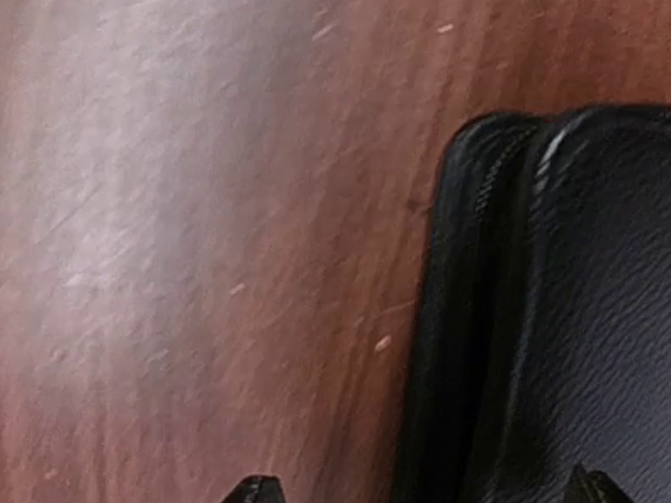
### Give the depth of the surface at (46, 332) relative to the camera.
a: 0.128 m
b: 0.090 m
a

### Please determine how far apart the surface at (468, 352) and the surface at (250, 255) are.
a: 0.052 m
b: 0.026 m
a

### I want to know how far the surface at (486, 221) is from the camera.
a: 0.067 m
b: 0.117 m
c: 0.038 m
b

